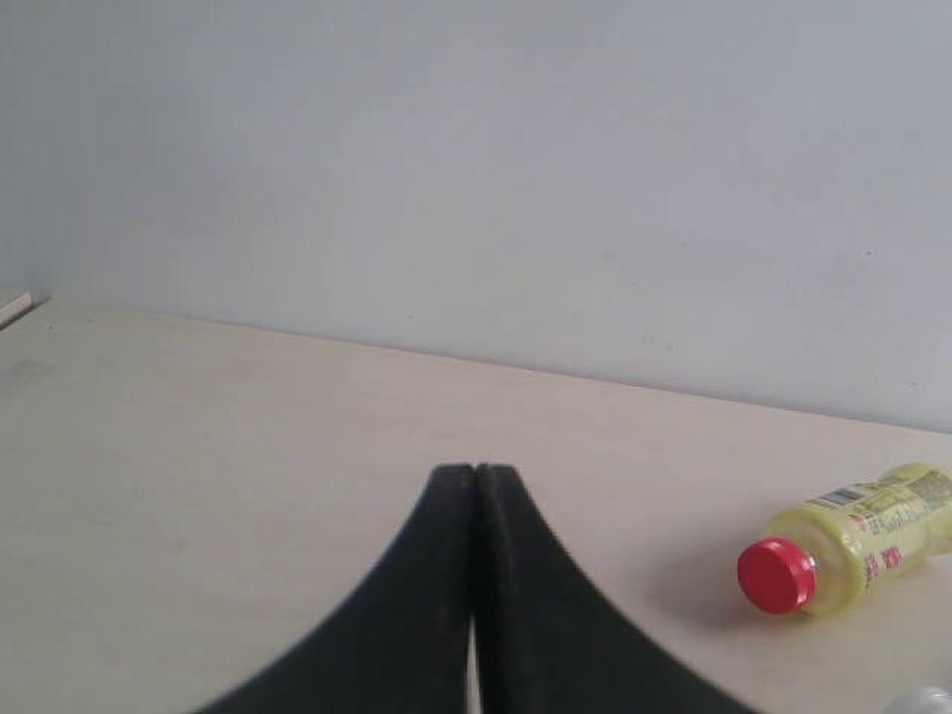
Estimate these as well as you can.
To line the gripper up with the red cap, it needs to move 17.2 cm right.
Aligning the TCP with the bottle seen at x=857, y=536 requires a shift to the right.
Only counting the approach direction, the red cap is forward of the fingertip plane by 24.6 cm.
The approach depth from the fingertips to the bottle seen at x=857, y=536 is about 26.6 cm.
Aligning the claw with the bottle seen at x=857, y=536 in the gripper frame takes 22.6 cm right and 20.0 cm down.
